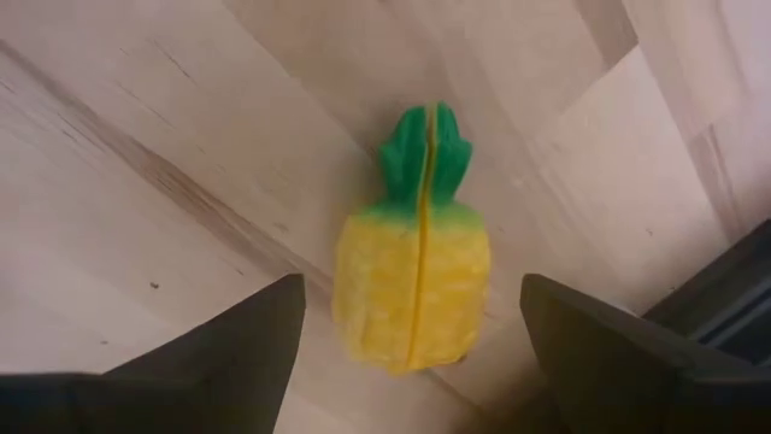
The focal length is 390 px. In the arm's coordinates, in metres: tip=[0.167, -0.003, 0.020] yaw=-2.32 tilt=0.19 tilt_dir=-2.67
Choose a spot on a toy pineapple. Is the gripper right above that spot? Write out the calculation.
Toy pineapple: at (413, 248)
Going straight down, the gripper lands at: (420, 285)
Offset right in the image ≈ -0.002 m
Offset up in the image ≈ 0.011 m
Image right, in the arm's axes = (cos(yaw), sin(yaw)) = (cos(-2.32), sin(-2.32)) = (-0.681, -0.732)
Image up, in the arm's axes = (-sin(yaw), cos(yaw)) = (0.732, -0.681)
Move = offset right × image right + offset up × image up = -0.002 × (-0.681, -0.732) + 0.011 × (0.732, -0.681) = (0.009, -0.006) m
New position = tip + move = (0.167, -0.003) + (0.009, -0.006) = (0.176, -0.009) m
Distance to move = √(0.009² + (-0.006)²) = 0.011 m
Lined up (within 0.02 m)? 0.011 < 0.02, so yes
